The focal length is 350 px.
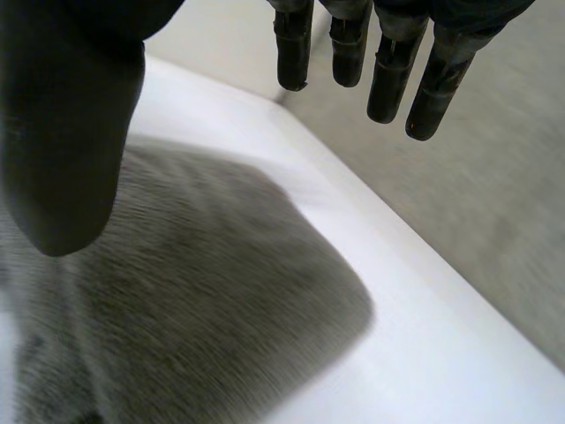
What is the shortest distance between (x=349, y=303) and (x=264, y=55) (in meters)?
0.64

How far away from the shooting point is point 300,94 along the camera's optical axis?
34.44 inches

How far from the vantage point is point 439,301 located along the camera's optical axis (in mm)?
472

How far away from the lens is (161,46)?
0.66 meters

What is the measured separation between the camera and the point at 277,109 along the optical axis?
856mm

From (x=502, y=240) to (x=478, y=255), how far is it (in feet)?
0.15

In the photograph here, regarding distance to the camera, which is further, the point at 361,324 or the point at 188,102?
the point at 188,102

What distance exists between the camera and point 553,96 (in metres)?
0.54

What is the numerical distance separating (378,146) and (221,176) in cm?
43.5

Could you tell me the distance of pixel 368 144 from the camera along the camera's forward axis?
29.43 inches

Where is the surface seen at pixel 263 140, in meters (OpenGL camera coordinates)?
(-0.028, 0.121, -0.611)

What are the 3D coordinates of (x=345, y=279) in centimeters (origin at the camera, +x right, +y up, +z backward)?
(7.2, -7.6, -37.8)

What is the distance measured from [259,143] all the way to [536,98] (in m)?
0.45

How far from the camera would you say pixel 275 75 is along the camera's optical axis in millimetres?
852

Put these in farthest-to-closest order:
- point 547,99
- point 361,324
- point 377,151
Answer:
point 377,151, point 547,99, point 361,324

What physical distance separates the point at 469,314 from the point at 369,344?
10.60 inches

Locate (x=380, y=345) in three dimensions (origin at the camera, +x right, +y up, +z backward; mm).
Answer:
(92, -125, -317)

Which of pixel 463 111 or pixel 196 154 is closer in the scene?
pixel 196 154

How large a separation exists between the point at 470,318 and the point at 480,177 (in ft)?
0.83

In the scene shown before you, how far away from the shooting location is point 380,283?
1.375ft

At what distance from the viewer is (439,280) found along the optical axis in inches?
21.21

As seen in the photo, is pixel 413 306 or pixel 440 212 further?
pixel 440 212

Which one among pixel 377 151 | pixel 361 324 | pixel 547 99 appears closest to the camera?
pixel 361 324
